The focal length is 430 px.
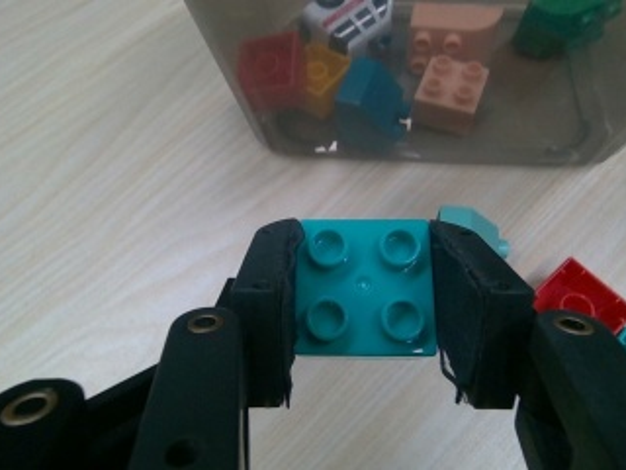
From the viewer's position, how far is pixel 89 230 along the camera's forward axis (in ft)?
0.78

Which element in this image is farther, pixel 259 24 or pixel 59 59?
pixel 59 59

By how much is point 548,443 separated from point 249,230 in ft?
0.59

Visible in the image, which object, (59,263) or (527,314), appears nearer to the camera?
(527,314)

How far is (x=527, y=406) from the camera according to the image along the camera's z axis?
0.07m

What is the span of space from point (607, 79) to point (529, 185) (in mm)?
69

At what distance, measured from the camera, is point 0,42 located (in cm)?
31.7

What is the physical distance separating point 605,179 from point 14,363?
1.016 ft

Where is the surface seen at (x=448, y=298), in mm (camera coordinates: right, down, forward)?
(28, 13, 87)

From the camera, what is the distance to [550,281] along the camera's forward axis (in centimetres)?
17.1

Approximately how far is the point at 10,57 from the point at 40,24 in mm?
35

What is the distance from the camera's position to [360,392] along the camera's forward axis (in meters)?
0.18

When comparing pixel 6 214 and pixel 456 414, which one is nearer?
pixel 456 414

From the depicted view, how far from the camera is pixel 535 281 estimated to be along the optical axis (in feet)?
0.64

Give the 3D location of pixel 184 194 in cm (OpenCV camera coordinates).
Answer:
(-7.1, -2.2, 23.9)

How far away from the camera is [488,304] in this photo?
0.234 feet

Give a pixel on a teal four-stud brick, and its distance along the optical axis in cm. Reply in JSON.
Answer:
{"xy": [362, 286], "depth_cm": 10.0}

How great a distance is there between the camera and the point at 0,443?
5.1 cm
